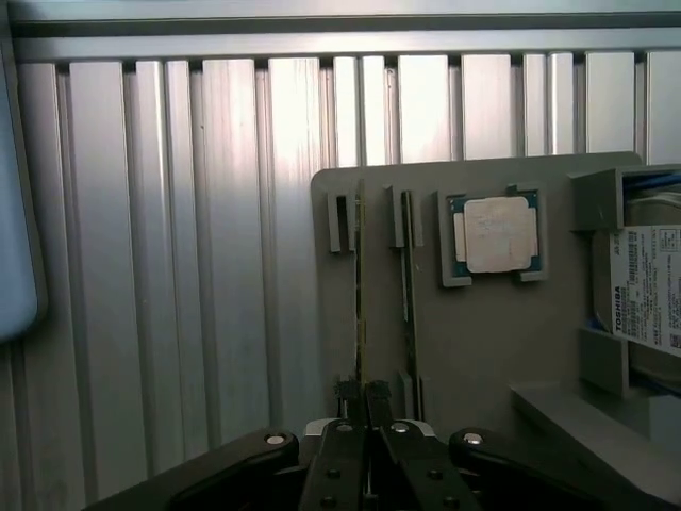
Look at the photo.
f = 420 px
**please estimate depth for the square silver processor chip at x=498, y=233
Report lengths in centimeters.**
24.2 cm

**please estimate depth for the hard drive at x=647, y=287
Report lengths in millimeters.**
209 mm

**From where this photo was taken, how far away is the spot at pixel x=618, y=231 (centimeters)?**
22.6 cm

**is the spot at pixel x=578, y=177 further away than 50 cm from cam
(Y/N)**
N

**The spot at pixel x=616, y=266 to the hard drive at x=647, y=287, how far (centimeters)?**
2.3 cm

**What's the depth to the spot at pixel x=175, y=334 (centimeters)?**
25.9 cm

